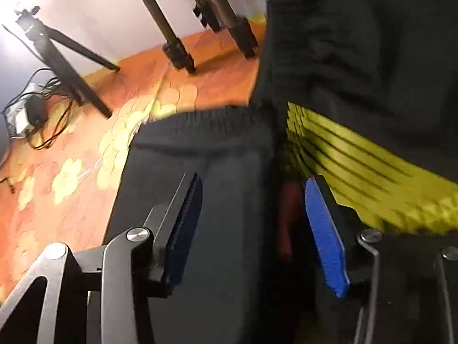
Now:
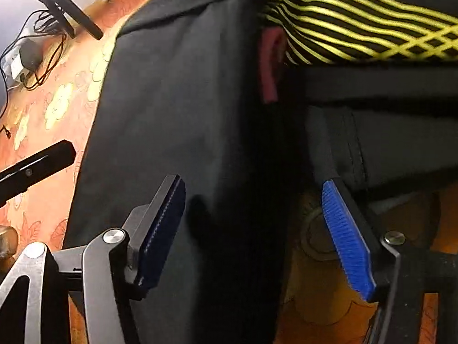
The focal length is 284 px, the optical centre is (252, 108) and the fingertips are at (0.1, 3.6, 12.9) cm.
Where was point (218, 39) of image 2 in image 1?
[238, 196]
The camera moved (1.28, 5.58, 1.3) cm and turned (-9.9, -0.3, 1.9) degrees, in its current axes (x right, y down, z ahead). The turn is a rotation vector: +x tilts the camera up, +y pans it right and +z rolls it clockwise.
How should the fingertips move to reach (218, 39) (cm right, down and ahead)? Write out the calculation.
In image 1: (238, 196)
Lens distortion: small
With the camera's turn undone = (238, 196) rotated by (9.9, 0.3, -1.9) degrees = (242, 145)
Disparity in y = 145 − 39 = 106 px
Pixels from centre = 145 − 108 = 37 px
Depth = (focal length × move down − pixels from centre × move ahead) / disparity = (284 × 5.58 − 37 × 1.3) / 106 = (1584.72 − 48.1) / 106 = 1536.62 / 106 = 14.5 cm
Right of the camera = (x − centre x) × depth / focal length = (218 − 252) × 14.5 / 284 = -1.7 cm
Down from the camera = (y − centre y) × depth / focal length = (39 − 108) × 14.5 / 284 = -3.5 cm
Offset = (right, down, depth) − fingertips = (-1.7, -3.5, 14.5) − (0.1, 3.6, 12.9) = (-1.8, -7.1, 1.6) cm
Between the fingers? no
